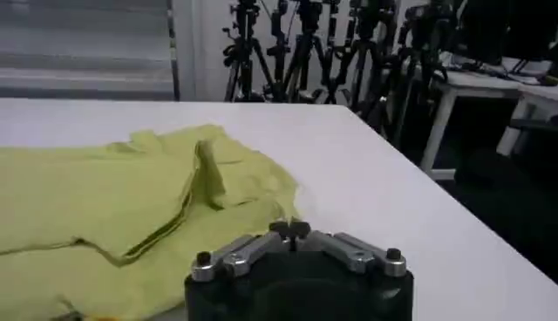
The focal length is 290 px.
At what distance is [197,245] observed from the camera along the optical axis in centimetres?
25.2

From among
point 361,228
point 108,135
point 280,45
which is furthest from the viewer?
point 280,45

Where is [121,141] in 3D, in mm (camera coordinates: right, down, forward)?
(-237, -36, 423)

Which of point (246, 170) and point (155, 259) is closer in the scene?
point (155, 259)

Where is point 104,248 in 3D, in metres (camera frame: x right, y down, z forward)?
(-0.154, 0.071, 0.247)

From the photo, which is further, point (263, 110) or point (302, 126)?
point (263, 110)

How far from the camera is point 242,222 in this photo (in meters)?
0.276

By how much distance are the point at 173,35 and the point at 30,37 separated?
33.05 inches

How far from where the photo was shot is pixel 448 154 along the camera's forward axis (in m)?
1.601

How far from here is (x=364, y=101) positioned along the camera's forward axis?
1.271 m

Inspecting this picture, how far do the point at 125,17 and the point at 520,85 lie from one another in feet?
5.809

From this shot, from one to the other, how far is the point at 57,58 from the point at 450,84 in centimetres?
172.0

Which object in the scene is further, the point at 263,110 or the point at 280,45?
the point at 280,45

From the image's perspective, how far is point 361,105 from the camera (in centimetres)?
128.6

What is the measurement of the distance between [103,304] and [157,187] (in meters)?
0.164

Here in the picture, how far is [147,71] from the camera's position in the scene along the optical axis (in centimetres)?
115.6

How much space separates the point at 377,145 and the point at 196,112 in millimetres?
366

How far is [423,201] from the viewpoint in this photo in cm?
36.1

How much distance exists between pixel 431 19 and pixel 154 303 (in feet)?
4.721

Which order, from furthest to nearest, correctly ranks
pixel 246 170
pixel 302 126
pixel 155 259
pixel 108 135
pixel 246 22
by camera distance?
pixel 246 22 > pixel 302 126 > pixel 108 135 > pixel 246 170 > pixel 155 259

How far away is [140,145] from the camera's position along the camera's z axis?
0.423 m

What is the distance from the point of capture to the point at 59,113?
541mm

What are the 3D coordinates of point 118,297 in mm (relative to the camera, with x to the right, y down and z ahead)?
(-118, 94, 205)
